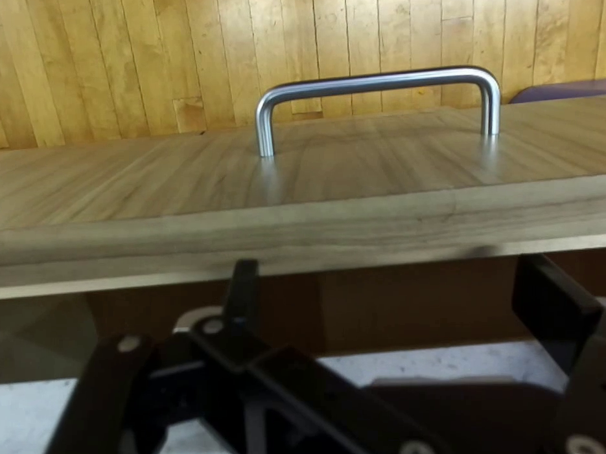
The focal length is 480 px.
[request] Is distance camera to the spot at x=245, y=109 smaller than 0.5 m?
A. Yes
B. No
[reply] B.
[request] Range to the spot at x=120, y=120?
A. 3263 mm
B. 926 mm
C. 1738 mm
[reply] B.
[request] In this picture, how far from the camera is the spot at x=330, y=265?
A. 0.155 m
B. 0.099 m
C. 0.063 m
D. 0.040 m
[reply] A.
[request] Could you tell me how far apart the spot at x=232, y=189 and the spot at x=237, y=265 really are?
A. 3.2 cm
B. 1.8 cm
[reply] A.
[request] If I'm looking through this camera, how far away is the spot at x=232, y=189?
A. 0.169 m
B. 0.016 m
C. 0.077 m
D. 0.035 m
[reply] A.
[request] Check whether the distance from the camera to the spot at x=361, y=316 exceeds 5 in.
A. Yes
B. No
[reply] A.
